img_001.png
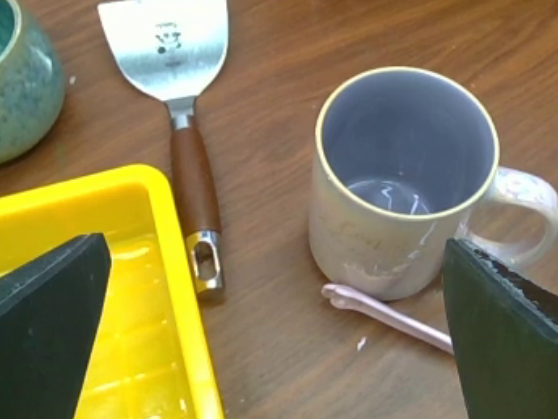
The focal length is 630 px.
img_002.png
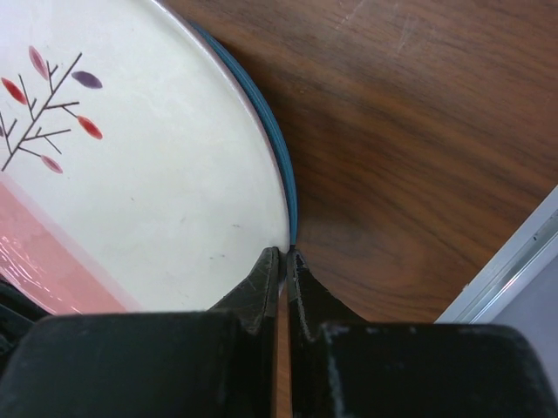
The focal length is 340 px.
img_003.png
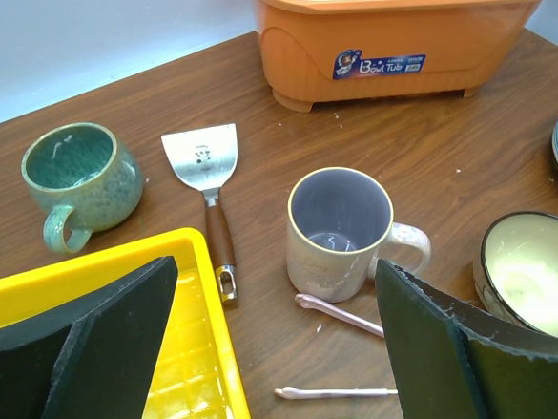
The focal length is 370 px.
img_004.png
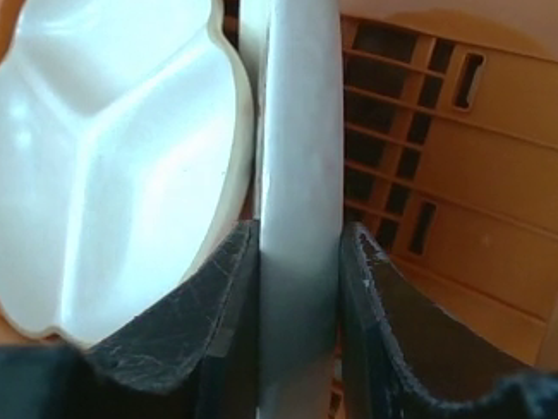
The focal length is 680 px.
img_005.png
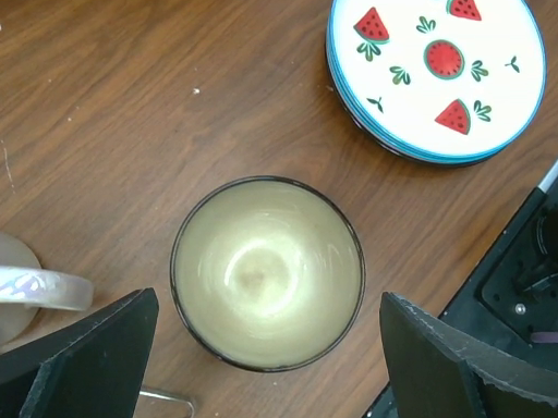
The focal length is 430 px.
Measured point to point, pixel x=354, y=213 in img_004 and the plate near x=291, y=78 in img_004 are 180mm apart.
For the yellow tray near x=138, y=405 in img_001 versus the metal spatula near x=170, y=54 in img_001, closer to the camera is the yellow tray.
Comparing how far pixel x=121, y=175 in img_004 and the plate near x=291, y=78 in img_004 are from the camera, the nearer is the plate near x=291, y=78 in img_004.
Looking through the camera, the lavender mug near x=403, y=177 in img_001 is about 382mm away.
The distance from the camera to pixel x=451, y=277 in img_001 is 140mm.
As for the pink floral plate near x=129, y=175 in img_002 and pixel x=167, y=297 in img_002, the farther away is pixel x=167, y=297 in img_002.
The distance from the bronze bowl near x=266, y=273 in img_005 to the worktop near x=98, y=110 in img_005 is 192mm.
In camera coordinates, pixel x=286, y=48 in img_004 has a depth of 129mm.
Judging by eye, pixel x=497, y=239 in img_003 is 361mm from the camera.
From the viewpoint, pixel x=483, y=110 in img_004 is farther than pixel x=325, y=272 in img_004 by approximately 144mm.
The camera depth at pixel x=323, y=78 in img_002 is 175mm.
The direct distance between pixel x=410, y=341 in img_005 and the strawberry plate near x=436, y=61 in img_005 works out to 336mm.
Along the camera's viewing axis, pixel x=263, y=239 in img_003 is 418mm out.
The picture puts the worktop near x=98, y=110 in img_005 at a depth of 355mm.
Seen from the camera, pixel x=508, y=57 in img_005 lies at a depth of 396mm.
